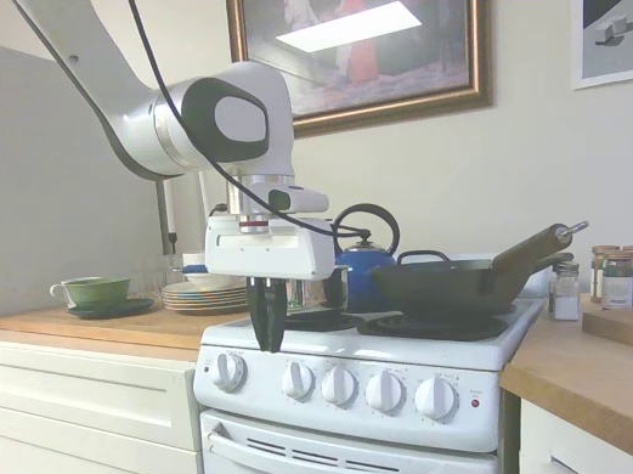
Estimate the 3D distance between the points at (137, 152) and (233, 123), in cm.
12.3
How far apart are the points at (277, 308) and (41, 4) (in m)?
0.384
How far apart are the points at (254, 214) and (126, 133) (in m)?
0.162
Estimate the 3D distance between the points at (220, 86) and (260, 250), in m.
0.194
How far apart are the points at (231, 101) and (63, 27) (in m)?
0.169
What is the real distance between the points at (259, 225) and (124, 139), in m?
0.174
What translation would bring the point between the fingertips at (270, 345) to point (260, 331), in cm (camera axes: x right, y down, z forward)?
-1.1, -2.0, -0.9
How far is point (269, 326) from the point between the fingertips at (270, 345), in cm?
3.3
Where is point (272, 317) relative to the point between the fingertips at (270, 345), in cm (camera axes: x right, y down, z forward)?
0.7, -3.8, -2.3
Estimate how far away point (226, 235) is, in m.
0.639
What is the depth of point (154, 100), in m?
0.510
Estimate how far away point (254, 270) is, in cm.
61.3
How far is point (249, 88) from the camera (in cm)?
54.3
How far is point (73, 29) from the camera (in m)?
0.478
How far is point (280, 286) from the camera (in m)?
0.612
